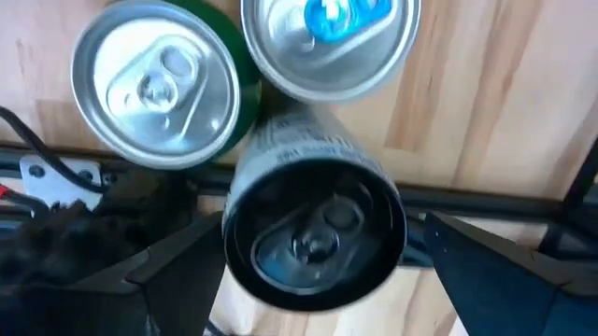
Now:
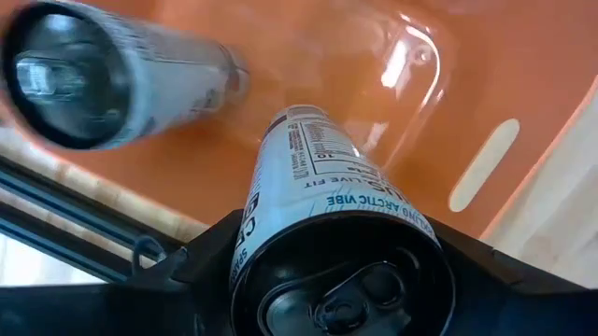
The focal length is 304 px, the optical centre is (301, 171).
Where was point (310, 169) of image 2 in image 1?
moved
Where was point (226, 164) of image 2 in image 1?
out of view
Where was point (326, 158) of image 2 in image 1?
moved
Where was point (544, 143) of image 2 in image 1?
out of view
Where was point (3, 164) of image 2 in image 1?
out of view
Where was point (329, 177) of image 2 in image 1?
moved
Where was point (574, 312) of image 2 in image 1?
on the gripper
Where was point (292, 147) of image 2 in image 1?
moved
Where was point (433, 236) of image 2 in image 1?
on the gripper
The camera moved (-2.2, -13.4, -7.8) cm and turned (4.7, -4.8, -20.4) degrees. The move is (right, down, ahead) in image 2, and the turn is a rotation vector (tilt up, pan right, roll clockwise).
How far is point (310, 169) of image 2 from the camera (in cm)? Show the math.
Match in image 1: it moved, so can't triangulate
Depth by eye: about 9.2 cm
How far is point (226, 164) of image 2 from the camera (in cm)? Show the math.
Match in image 1: out of view, so can't triangulate
Depth by eye: about 23.2 cm
